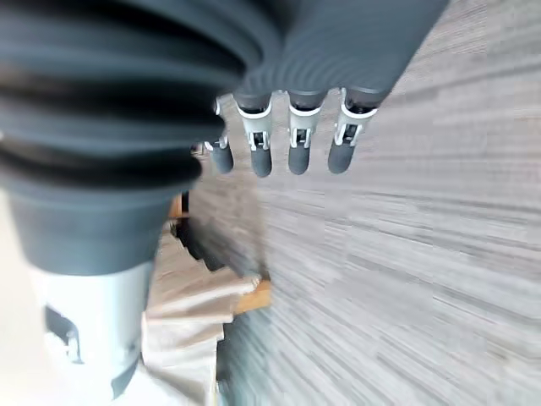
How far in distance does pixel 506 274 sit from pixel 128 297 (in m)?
0.558

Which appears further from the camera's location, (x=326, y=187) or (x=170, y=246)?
(x=170, y=246)

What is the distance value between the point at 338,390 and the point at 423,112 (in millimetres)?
753

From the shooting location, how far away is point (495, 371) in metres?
0.440

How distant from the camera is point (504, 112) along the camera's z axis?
1.358ft

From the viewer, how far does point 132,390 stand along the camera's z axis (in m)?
0.884

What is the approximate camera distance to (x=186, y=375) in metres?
0.974

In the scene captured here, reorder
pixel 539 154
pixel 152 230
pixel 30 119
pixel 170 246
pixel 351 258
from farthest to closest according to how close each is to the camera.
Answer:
pixel 170 246
pixel 351 258
pixel 539 154
pixel 152 230
pixel 30 119

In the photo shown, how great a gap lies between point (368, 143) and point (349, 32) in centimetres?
62.9

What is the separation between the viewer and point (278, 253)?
100.1cm

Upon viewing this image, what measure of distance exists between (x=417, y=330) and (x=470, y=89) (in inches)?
18.41

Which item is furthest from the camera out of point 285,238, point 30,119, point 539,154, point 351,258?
point 285,238

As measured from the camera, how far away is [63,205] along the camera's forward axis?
62 mm

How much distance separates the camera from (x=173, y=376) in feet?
3.126

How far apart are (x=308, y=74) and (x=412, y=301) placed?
2.022ft

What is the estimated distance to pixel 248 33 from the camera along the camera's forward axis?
0.198 feet

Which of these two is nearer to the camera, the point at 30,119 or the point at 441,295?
the point at 30,119

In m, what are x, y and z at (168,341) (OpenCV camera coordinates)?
(-0.308, 0.431, 0.914)

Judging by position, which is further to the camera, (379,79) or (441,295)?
(441,295)

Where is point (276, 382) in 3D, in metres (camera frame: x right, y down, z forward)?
(0.073, 0.666, 1.063)

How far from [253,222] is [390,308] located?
0.661 m

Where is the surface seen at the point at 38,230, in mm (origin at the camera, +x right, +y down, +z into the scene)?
(-55, 4, 67)

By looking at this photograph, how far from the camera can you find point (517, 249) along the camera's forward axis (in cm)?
41.1
